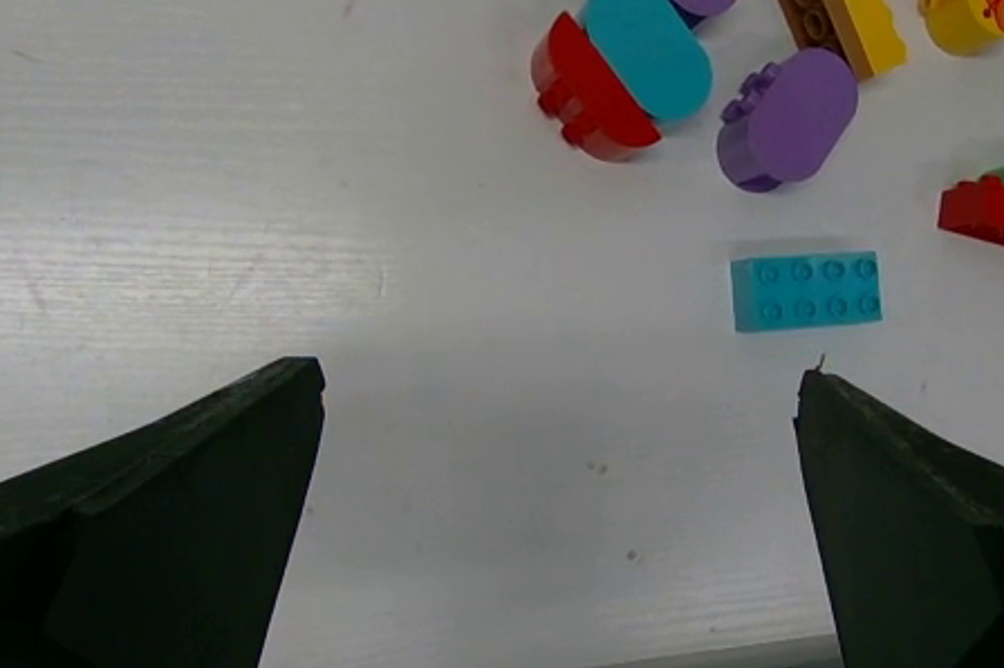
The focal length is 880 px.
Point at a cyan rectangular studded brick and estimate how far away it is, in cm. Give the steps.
Location: (810, 290)
Edge pixels: (734, 296), (880, 288)
Size in pixels = sqrt((880 - 734)^2 + (296 - 288)^2) = 146 px
Actual size ≈ 6.7 cm
Depth = focal length * actual size / size in pixels = 880 * 6.7 / 146 = 40.4 cm
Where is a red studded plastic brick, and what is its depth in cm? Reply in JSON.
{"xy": [989, 211], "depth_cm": 39.7}
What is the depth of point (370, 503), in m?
0.341
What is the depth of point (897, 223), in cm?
41.7
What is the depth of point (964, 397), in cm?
42.2
